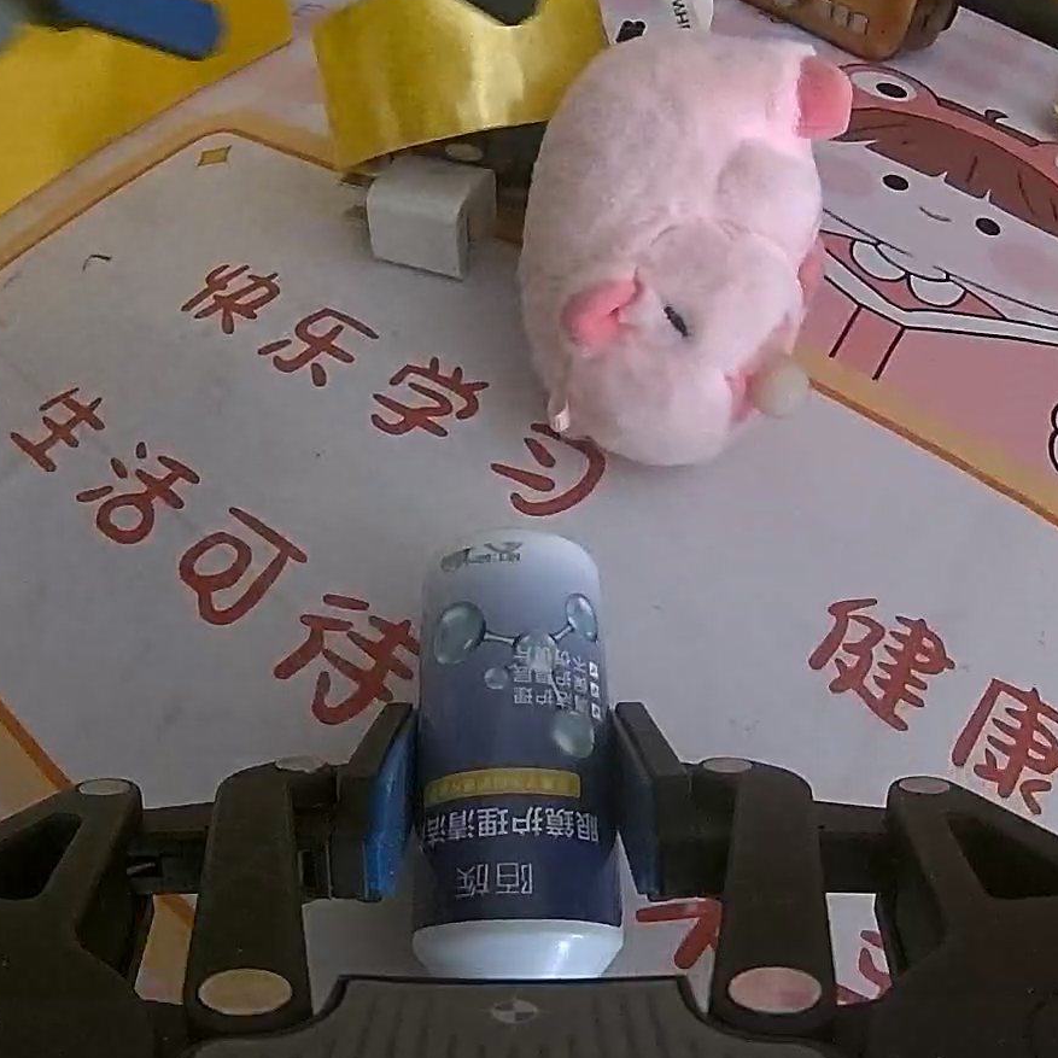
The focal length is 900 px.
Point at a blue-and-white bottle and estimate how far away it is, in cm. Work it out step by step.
Position in the image: (513, 741)
Edge pixels: (416, 754), (611, 754)
Size in the image = 611 - 416 = 195 px
Actual size: about 2.7 cm
Distance = focal length * actual size / size in the image = 900 * 2.7 / 195 = 12.5 cm
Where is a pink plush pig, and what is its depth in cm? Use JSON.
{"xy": [682, 252], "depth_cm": 17.7}
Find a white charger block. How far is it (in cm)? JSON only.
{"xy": [422, 216], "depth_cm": 23.4}
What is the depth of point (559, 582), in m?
0.134
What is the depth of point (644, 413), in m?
0.182
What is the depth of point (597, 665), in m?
0.131
